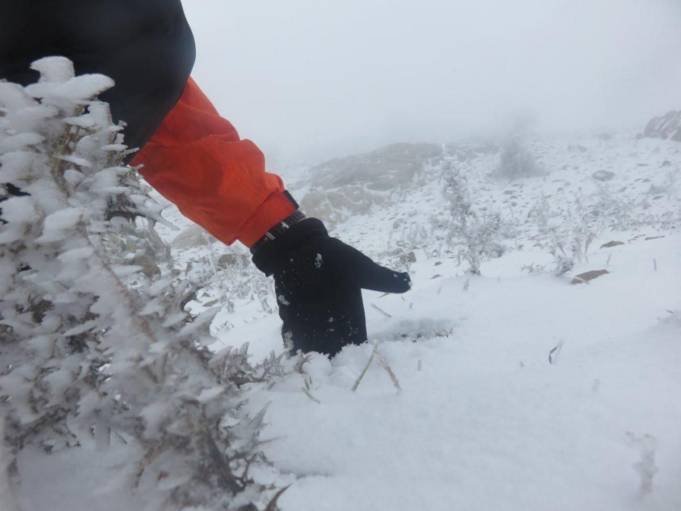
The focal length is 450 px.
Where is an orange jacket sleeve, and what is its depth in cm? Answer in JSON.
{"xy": [213, 171], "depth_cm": 67.0}
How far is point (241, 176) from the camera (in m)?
0.68
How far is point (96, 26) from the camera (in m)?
0.45
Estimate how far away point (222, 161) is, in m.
0.67
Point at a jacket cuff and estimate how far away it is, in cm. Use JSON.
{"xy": [266, 217], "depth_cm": 69.8}
